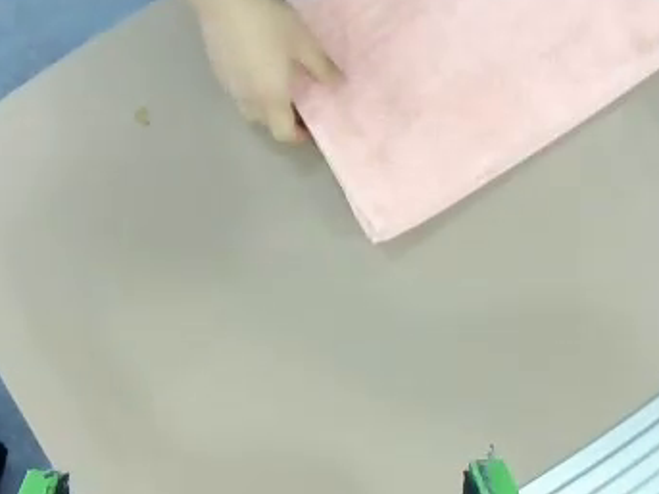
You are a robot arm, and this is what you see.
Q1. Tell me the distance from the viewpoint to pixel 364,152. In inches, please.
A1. 25.1 inches.

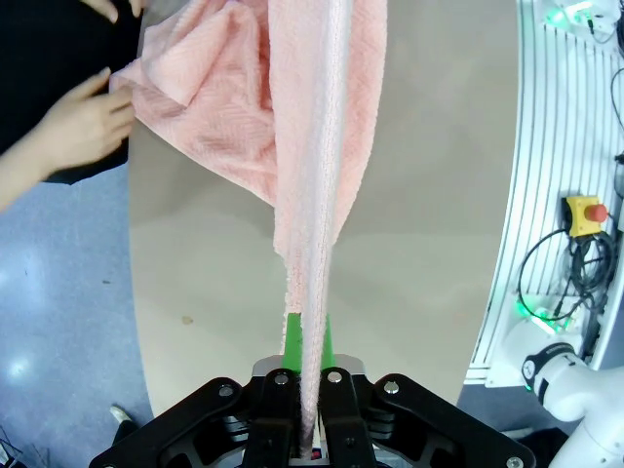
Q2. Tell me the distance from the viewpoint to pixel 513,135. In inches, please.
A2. 18.4 inches.

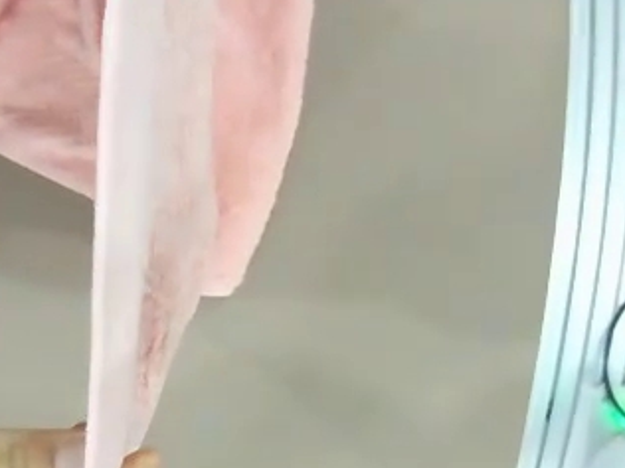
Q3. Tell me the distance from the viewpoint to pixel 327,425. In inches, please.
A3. 24.0 inches.

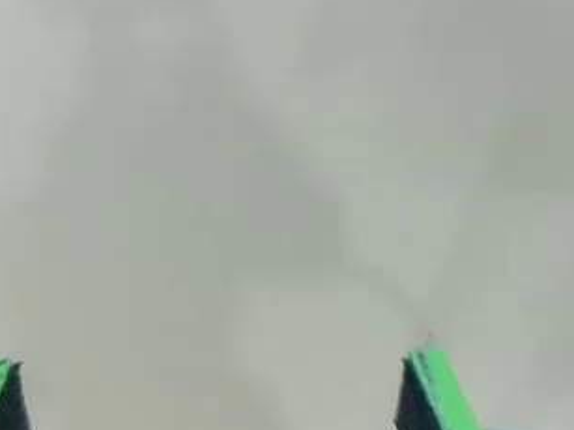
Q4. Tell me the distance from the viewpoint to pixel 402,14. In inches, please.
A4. 11.9 inches.

